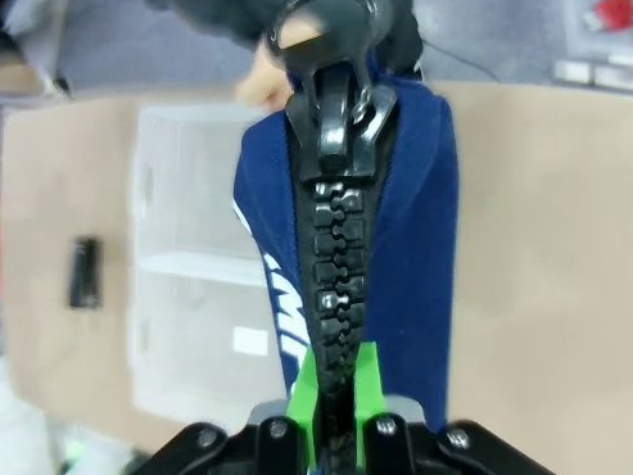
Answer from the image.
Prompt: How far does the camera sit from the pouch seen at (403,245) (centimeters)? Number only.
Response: 13.3

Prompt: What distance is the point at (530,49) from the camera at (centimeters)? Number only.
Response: 129.9

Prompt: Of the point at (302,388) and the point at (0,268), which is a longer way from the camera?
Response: point at (0,268)

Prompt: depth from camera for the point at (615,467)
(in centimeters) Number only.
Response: 50.3

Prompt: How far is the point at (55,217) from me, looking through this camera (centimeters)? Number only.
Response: 72.3

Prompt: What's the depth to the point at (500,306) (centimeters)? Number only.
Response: 53.8

